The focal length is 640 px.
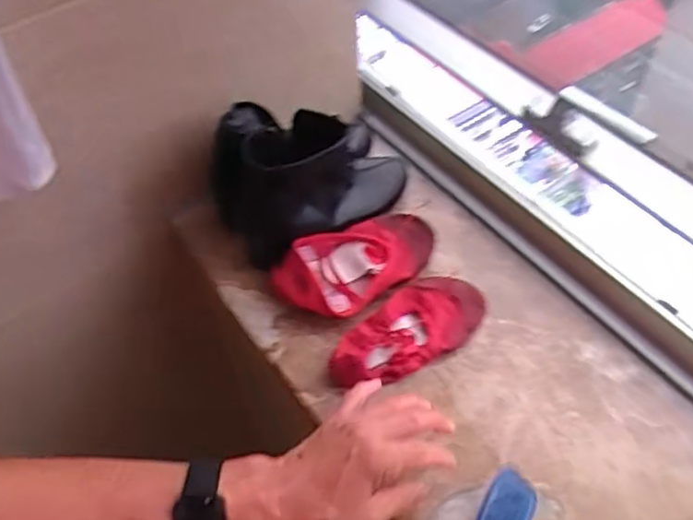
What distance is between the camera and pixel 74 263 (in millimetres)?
638

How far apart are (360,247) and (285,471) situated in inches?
9.68

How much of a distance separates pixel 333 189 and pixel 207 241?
14.1cm

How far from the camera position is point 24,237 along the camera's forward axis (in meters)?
0.589

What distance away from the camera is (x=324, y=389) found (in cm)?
57.8

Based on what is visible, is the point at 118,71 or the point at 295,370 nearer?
the point at 118,71

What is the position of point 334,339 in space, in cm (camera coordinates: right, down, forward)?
(-1.1, 7.5, 60.1)

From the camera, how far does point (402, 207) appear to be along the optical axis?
0.694 metres

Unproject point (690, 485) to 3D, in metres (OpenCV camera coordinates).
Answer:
(0.277, 0.181, 0.525)

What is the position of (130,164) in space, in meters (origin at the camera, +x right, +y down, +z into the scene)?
(-0.202, -0.089, 0.596)

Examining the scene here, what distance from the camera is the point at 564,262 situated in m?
0.639

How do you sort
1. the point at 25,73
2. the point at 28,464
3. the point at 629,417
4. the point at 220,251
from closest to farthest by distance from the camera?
the point at 28,464, the point at 25,73, the point at 629,417, the point at 220,251

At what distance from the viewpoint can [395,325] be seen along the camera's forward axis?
1.967 ft

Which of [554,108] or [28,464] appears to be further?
[554,108]

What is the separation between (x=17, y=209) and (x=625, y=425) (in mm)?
560

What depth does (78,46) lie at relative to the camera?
458mm

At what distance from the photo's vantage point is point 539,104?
698mm

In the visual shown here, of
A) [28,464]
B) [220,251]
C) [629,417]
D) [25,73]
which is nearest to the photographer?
[28,464]

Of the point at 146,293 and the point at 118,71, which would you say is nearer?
the point at 118,71

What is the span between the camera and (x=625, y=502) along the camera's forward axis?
1.703 feet

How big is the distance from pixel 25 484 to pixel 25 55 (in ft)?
1.000

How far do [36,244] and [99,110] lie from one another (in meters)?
0.163

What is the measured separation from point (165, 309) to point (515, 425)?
0.384 m
